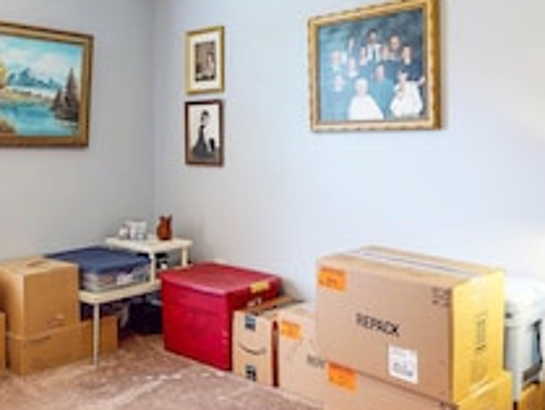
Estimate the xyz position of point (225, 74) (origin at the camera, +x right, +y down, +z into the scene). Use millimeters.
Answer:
(-312, -844, 3887)

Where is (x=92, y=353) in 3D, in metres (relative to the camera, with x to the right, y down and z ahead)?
(-1.05, 0.83, 3.63)

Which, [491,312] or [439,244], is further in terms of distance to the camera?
[439,244]

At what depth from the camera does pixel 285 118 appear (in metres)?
3.64

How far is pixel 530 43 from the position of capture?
8.88 ft

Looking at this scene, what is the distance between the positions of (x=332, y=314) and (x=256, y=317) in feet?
2.90

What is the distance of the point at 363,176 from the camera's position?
3.33 meters

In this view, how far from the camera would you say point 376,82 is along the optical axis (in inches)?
126

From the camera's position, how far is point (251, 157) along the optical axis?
151 inches

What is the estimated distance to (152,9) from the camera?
429 centimetres

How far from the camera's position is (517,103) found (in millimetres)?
2771

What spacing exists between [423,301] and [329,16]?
174 cm

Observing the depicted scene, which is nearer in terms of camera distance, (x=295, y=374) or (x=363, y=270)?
(x=363, y=270)

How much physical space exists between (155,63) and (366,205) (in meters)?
1.95

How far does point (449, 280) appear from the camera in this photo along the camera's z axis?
2.25 m

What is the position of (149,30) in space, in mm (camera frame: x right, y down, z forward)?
(-886, -1260, 4298)

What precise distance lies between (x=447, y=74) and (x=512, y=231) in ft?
2.53

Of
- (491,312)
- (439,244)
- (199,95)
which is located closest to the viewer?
(491,312)

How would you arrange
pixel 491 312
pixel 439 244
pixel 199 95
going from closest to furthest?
1. pixel 491 312
2. pixel 439 244
3. pixel 199 95

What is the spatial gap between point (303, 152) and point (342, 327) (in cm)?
133

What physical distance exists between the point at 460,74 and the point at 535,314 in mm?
1097

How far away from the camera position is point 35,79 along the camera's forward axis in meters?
3.69

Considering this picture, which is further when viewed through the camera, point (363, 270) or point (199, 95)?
point (199, 95)
